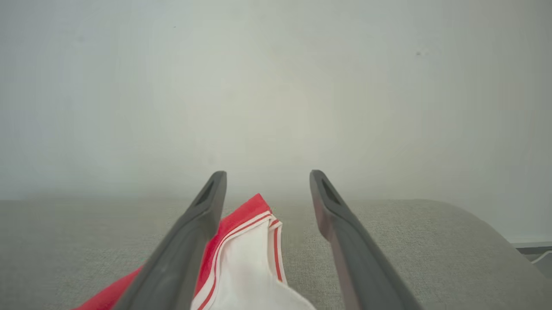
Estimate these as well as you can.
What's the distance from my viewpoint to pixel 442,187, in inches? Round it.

That's 19 inches.

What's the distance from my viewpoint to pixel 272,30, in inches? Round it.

That's 13 inches.

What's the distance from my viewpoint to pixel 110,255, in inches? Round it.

That's 8 inches.

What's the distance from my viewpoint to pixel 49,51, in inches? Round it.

That's 13 inches.

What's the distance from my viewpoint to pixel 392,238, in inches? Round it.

That's 11 inches.

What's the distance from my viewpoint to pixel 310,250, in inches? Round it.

That's 9 inches.

